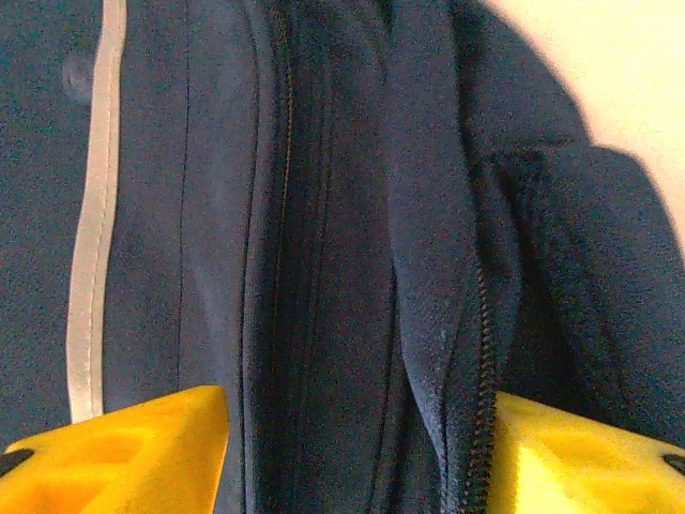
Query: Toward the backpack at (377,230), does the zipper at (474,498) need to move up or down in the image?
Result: up
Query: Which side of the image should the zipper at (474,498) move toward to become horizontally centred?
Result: left
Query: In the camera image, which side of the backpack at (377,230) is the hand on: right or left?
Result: left
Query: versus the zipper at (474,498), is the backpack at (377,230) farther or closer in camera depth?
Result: farther
